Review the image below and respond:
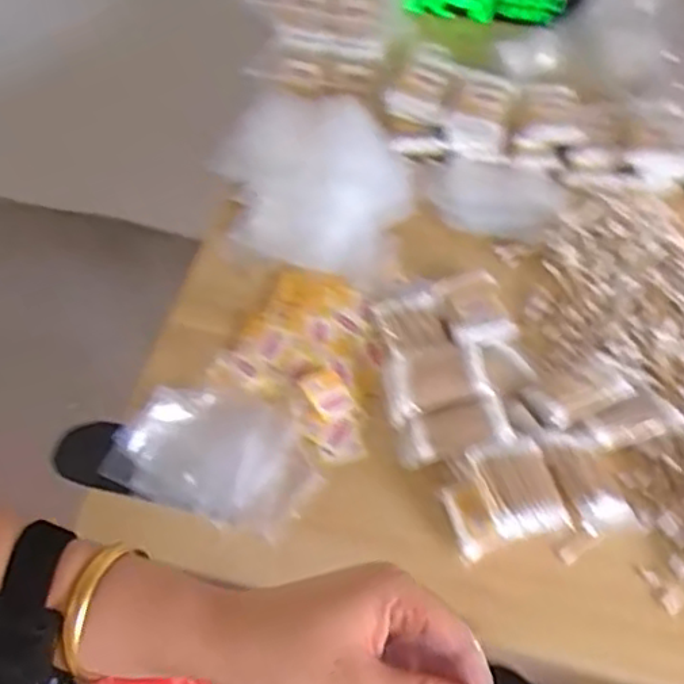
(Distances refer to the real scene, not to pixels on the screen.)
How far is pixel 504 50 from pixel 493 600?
0.631m

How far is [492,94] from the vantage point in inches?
31.67

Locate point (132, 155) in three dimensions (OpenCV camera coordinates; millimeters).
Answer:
(-352, -311, 1310)

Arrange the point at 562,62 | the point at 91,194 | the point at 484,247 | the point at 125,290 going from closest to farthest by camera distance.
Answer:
the point at 484,247 → the point at 562,62 → the point at 125,290 → the point at 91,194

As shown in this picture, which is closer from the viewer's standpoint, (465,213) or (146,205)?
(465,213)

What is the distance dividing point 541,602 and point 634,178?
0.446 meters

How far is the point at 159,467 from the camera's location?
61.9cm

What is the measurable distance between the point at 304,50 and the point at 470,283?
1.090ft

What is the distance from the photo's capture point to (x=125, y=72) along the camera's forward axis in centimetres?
103.1

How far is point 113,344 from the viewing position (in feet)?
4.870

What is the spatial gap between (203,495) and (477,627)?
0.230m

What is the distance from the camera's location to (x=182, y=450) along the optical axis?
630 millimetres

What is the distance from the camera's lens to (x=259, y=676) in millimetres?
322

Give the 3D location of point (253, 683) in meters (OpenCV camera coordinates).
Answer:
(-0.037, 0.145, 0.322)

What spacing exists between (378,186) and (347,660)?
21.79 inches

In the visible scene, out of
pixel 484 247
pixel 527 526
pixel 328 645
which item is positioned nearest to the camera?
pixel 328 645

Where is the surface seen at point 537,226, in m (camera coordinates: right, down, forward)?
(0.189, -0.111, 0.777)

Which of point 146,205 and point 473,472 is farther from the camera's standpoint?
point 146,205

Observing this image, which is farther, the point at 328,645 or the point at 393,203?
the point at 393,203

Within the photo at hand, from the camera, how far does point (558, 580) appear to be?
1.924 ft

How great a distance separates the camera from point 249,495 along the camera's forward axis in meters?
0.611

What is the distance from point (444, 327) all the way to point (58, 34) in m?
0.582

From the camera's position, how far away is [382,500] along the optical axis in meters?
0.615
